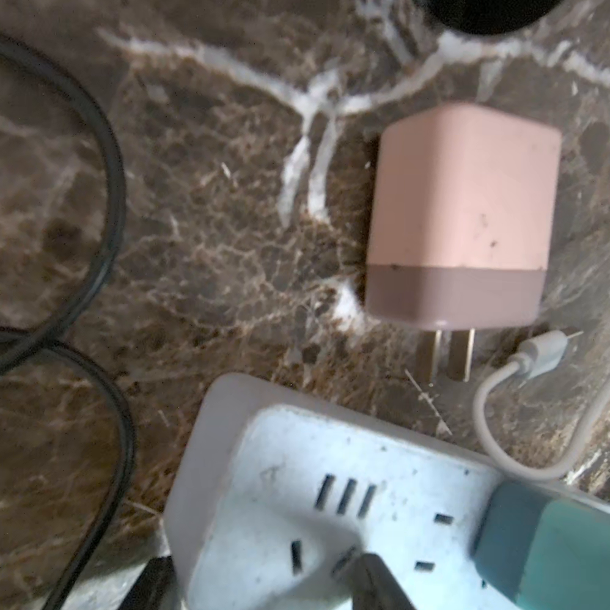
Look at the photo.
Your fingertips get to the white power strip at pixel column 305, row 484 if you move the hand 0.9 centimetres to the right, 2.6 centimetres up and 0.0 centimetres forward.
